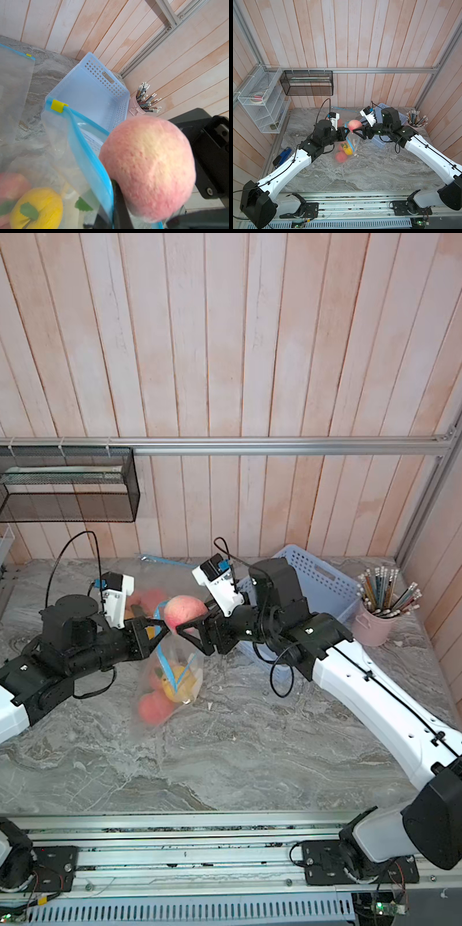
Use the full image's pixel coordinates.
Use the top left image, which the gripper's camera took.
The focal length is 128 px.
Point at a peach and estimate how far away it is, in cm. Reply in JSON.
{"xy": [148, 168], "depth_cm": 7.5}
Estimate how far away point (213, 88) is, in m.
0.551
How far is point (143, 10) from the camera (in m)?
0.504
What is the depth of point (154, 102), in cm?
57.9
